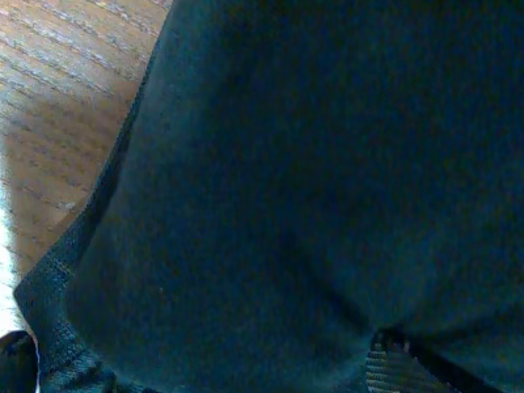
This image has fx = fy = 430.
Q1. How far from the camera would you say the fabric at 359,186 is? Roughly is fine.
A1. That's 85 millimetres.

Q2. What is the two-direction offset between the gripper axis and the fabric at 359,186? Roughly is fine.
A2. Move the gripper 32 millimetres right and 38 millimetres up.

